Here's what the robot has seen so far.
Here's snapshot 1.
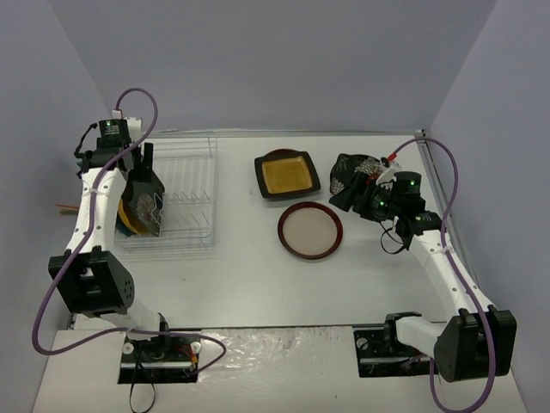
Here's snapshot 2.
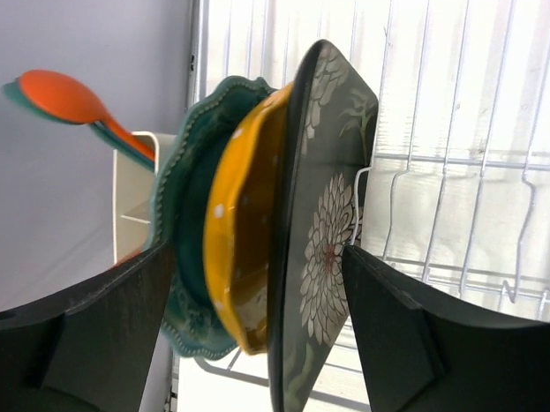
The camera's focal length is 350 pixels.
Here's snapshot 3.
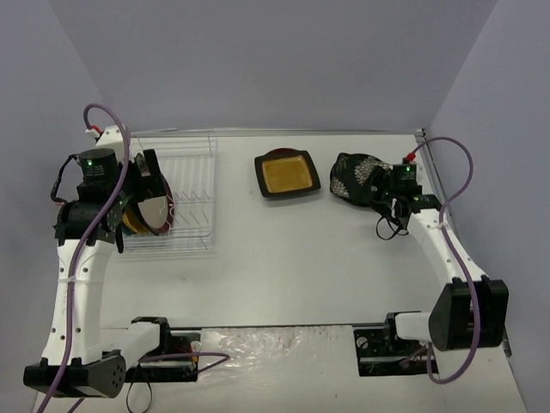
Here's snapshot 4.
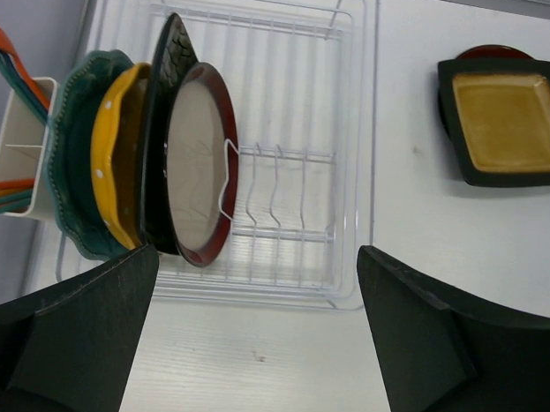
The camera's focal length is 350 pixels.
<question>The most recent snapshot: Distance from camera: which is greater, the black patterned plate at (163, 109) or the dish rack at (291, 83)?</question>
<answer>The dish rack.</answer>
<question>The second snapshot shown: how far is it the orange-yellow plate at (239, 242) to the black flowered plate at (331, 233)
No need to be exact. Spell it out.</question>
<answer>Six centimetres.</answer>
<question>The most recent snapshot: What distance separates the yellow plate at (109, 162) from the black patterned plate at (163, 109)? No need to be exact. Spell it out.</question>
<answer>Six centimetres.</answer>
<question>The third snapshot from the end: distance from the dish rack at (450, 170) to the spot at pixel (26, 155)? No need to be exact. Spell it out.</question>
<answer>Thirty-five centimetres.</answer>
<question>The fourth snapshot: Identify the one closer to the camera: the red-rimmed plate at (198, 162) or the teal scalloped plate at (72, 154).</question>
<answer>The teal scalloped plate.</answer>
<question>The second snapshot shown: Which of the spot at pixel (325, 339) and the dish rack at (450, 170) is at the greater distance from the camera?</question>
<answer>The dish rack at (450, 170).</answer>
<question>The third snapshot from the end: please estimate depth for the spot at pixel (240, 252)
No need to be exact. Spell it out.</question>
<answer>Eighteen centimetres.</answer>
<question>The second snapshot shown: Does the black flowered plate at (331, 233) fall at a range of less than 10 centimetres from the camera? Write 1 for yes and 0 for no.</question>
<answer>0</answer>
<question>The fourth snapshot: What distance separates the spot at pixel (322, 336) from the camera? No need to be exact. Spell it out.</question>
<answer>Forty-four centimetres.</answer>
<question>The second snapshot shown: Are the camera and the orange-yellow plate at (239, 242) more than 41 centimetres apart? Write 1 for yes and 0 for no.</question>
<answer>0</answer>
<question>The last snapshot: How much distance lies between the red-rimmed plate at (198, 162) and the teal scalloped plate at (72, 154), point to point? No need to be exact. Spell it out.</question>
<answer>Thirteen centimetres.</answer>
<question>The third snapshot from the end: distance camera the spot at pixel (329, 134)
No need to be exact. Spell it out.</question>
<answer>Seventeen centimetres.</answer>
